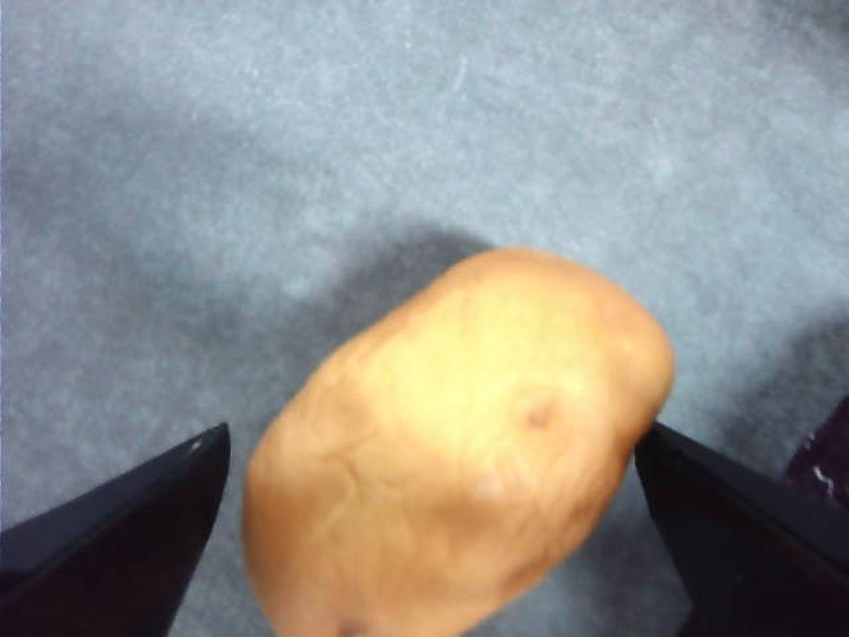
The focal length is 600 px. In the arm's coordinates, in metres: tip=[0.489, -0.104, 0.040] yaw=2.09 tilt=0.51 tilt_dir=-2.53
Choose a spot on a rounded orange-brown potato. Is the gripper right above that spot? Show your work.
Rounded orange-brown potato: pixel (458, 438)
Where the gripper would land: (434, 441)
Error right in the picture ≈ 0.005 m
Error up in the picture ≈ 0.001 m
Picture right, in the arm's axes = (cos(yaw), sin(yaw)) = (cos(2.09), sin(2.09)) = (-0.496, 0.868)
Picture up, in the arm's axes = (-sin(yaw), cos(yaw)) = (-0.868, -0.496)
Move = error right × picture right + error up × picture up = 0.005 × (-0.496, 0.868) + 0.001 × (-0.868, -0.496) = (-0.003, 0.004) m
Goal = tip + move = (0.489, -0.104) + (-0.003, 0.004) = (0.486, -0.100) m
Length of the move = √((-0.003)² + 0.004²) = 0.005 m
Lined up (within 0.02 m)? 0.005 < 0.02, so yes
